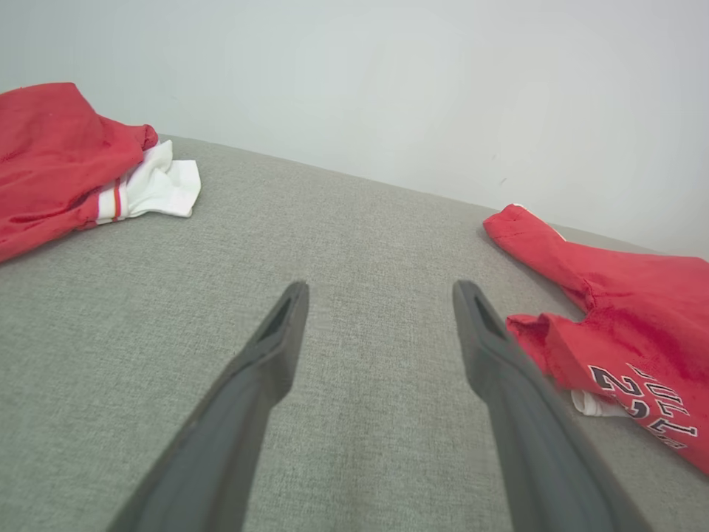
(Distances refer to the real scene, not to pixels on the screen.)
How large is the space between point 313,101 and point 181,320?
0.49 meters

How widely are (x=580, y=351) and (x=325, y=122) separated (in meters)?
0.53

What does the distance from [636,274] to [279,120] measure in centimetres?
55.5

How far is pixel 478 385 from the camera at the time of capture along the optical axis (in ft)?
0.27

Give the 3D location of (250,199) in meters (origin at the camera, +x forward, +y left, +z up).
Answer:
(0.344, 0.097, 0.063)

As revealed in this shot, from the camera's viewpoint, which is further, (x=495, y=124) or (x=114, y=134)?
(x=495, y=124)

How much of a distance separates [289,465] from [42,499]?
101 mm

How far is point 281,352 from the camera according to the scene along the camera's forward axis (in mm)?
84

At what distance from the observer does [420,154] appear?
62.3 centimetres

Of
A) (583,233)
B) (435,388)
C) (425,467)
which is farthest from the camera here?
(583,233)

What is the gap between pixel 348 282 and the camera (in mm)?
267

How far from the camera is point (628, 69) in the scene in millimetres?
529

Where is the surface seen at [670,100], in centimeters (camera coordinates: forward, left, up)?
(54.2, -52.0, 27.4)

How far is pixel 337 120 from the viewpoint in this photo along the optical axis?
0.61 metres

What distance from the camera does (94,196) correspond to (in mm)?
279

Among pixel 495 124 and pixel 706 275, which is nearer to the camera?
pixel 706 275

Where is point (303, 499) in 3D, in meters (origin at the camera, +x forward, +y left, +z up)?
(0.157, 0.024, -0.107)

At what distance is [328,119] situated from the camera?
0.61 m

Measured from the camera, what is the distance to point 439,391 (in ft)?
0.68

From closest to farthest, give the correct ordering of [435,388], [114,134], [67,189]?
[435,388] → [67,189] → [114,134]

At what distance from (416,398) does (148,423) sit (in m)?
0.14

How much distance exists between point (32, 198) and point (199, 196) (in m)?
0.12

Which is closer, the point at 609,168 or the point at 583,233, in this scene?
the point at 583,233
